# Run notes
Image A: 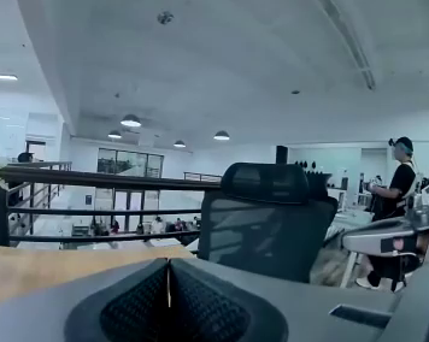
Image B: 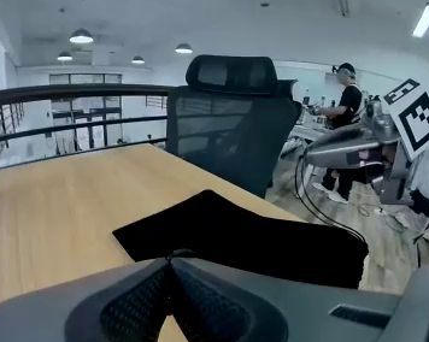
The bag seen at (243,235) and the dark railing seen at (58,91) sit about 1.01 m from each other.
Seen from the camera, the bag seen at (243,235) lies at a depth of 0.31 m.
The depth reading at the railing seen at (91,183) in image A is 0.86 m.
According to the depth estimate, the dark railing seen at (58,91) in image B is 0.64 m from the camera.
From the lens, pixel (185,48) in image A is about 3.01 m away.
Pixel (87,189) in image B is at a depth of 0.35 m.
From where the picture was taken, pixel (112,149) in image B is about 0.61 m away.
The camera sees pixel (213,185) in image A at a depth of 1.42 m.
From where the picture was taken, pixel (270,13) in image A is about 2.27 m away.
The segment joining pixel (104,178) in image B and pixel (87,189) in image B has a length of 0.06 m.
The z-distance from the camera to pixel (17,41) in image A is 1.60 m.
